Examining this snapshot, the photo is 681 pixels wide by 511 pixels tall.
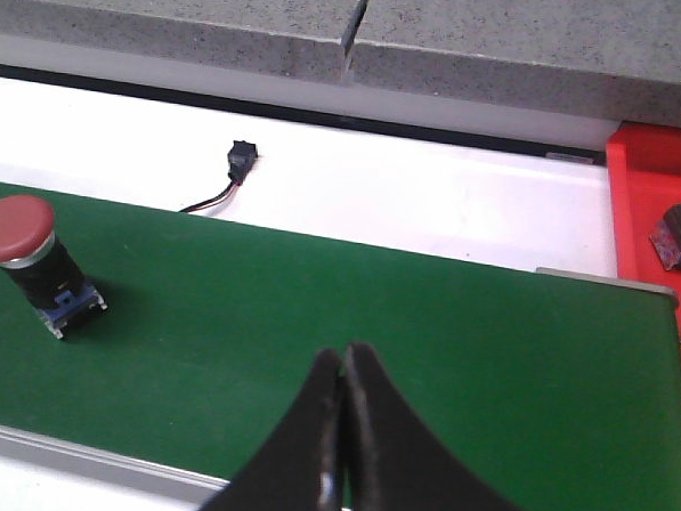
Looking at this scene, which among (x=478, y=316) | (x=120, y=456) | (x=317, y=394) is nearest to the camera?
(x=317, y=394)

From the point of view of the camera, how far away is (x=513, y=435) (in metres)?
0.274

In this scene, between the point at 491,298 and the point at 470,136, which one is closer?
the point at 491,298

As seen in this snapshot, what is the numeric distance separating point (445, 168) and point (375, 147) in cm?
6.3

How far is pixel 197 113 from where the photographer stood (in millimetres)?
519

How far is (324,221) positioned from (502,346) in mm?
187

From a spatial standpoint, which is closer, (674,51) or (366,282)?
(366,282)

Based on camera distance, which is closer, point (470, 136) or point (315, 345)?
point (315, 345)

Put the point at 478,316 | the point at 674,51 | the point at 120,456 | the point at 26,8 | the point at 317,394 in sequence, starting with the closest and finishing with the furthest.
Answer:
the point at 317,394 < the point at 120,456 < the point at 478,316 < the point at 674,51 < the point at 26,8

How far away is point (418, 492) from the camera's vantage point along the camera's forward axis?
0.066 metres

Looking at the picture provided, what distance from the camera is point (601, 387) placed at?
287 millimetres

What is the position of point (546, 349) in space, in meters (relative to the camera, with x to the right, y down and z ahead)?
(0.109, 0.049, 0.299)

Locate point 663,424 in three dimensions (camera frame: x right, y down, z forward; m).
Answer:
(0.155, 0.081, 0.276)

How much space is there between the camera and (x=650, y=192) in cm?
45.0

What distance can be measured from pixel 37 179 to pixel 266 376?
0.307m

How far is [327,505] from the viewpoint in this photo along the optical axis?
0.209 feet

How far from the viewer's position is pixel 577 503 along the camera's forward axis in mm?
256

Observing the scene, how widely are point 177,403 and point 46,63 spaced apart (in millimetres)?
413

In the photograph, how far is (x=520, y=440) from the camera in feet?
0.894

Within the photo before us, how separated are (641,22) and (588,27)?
4.3 centimetres

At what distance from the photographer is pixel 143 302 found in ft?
1.050

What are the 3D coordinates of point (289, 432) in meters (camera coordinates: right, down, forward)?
(-0.007, 0.025, 0.081)

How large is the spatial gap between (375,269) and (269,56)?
221 mm
